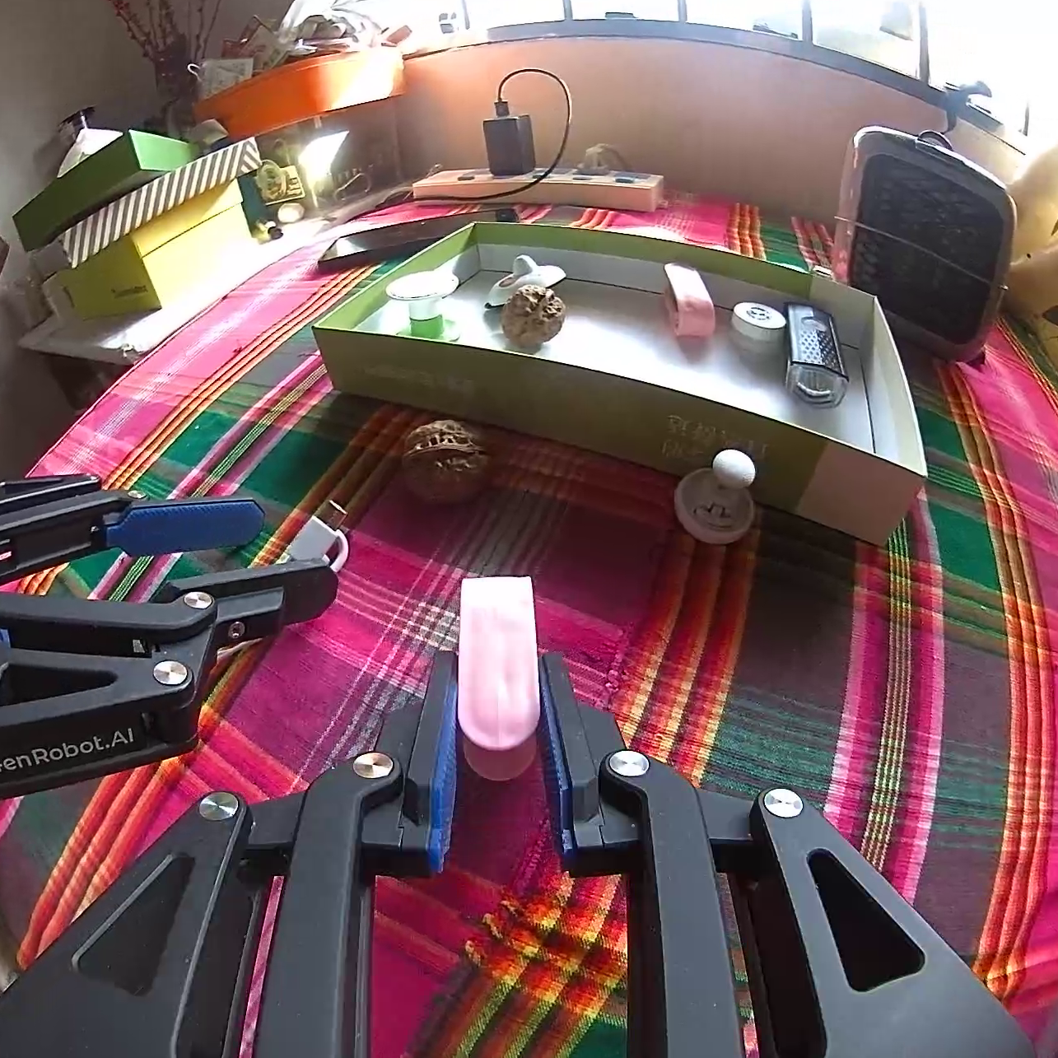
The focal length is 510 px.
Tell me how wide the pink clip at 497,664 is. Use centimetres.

Looks like 1.8 centimetres.

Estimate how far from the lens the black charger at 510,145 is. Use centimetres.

Roughly 39.2 centimetres.

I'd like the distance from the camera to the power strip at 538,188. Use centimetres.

The depth is 40.2 centimetres.

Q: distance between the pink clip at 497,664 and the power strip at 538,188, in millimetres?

Roughly 470 millimetres in a straight line.

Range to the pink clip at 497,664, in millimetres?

The pink clip at 497,664 sits about 110 millimetres away.

